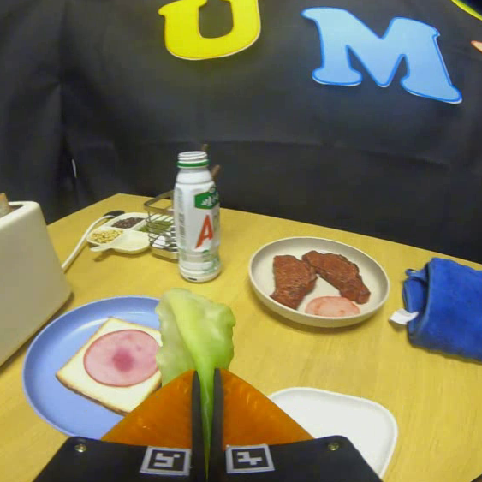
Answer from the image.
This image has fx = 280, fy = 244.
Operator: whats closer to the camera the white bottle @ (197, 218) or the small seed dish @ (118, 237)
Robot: white bottle
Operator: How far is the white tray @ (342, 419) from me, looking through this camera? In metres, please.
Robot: 0.184
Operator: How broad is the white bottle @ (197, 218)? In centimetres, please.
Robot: 5.9
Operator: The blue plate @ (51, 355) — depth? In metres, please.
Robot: 0.256
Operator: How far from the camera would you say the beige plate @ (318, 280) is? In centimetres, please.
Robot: 38.1
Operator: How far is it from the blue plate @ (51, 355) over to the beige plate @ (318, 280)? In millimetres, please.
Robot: 373
